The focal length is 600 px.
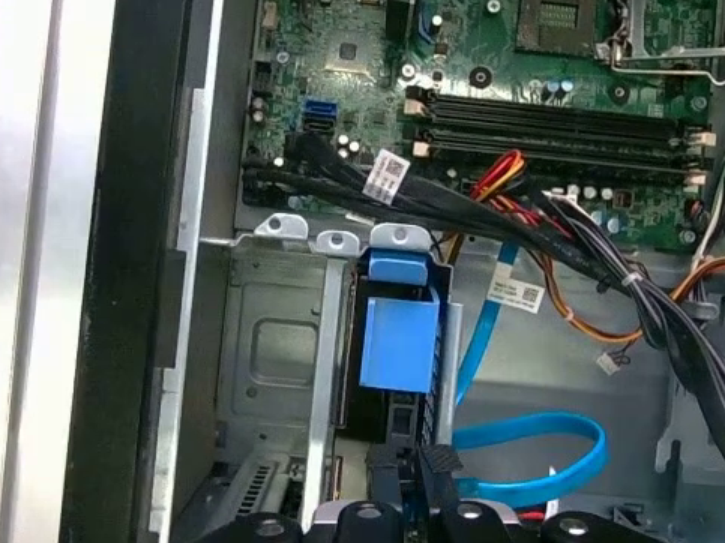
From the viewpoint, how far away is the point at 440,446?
161 millimetres

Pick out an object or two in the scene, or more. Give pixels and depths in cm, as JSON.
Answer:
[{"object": "seated disk", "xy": [400, 333], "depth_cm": 17.4}]

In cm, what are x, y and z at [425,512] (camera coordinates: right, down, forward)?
(1.4, 5.2, 13.0)

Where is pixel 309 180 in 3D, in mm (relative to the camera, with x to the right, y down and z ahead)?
(-23, -40, 258)

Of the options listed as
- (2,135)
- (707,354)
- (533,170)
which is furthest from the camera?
(2,135)

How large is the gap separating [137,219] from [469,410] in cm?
23.1

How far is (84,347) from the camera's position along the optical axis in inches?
6.15

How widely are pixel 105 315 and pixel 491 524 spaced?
107 millimetres

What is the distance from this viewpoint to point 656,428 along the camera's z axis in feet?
1.09

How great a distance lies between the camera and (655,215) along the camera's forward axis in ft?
1.03

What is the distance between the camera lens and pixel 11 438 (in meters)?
0.34

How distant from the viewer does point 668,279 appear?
1.050 feet

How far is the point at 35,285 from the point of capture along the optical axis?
0.33 m

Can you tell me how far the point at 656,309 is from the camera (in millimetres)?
246

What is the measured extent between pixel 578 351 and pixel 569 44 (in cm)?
16.7

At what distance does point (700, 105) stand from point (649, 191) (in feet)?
0.17

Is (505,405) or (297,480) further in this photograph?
(505,405)

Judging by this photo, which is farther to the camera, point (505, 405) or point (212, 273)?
point (505, 405)
